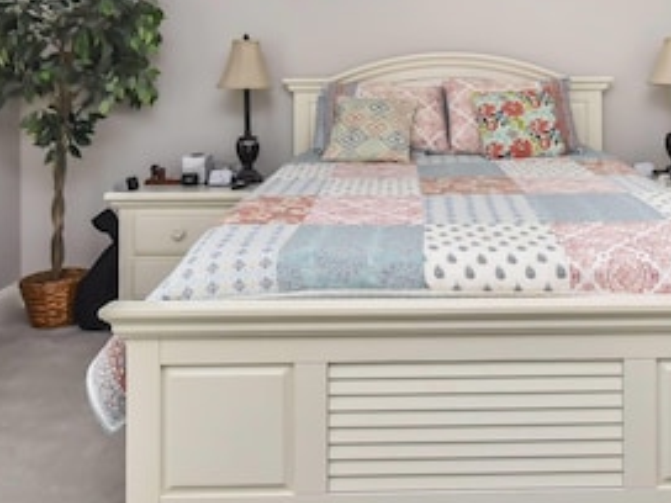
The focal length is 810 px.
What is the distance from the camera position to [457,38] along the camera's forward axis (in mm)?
3956

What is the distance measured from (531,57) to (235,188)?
5.22ft

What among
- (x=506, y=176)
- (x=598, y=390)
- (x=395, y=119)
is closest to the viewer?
(x=598, y=390)

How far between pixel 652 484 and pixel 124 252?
2577 millimetres

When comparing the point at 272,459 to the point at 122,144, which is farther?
the point at 122,144

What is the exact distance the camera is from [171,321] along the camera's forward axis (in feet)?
5.55

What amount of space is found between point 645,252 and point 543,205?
0.41 metres

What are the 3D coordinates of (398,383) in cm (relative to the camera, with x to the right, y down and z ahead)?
(14, 28, 171)

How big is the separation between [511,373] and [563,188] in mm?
872

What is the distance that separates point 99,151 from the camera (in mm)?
4220

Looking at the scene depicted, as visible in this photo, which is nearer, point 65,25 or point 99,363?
point 99,363

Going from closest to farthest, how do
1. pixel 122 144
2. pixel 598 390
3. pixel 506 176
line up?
pixel 598 390, pixel 506 176, pixel 122 144

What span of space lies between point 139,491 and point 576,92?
2.90 metres

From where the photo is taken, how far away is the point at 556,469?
170cm

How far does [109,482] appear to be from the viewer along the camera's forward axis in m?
2.26

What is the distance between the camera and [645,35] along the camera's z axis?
3.85 meters

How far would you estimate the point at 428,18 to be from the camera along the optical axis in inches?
156

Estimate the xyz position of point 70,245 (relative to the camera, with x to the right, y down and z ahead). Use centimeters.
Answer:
(-130, -4, 429)

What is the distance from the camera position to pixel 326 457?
68.5 inches

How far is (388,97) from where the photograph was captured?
357cm

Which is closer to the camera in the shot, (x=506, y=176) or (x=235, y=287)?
(x=235, y=287)

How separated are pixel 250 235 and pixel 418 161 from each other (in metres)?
1.51

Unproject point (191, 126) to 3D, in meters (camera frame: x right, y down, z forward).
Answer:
(-0.70, -0.63, 4.16)
